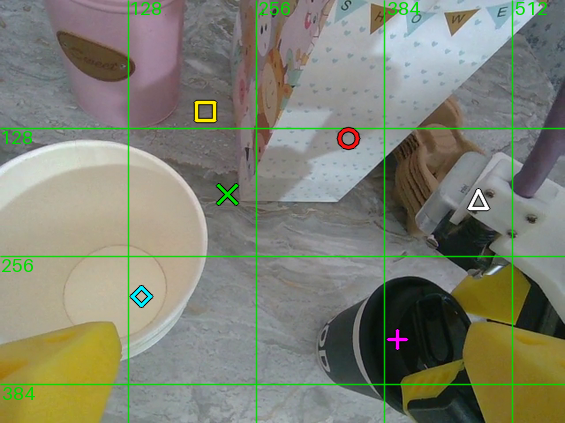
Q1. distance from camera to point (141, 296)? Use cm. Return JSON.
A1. {"estimate_cm": 22.4}

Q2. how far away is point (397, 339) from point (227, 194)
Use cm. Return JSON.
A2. {"estimate_cm": 21.6}

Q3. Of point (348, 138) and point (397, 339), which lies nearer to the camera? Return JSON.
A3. {"estimate": "point (397, 339)"}

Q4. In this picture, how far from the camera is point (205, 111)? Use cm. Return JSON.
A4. {"estimate_cm": 38.6}

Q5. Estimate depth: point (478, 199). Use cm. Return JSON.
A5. {"estimate_cm": 12.2}

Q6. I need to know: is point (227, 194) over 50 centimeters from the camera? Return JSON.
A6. {"estimate": false}

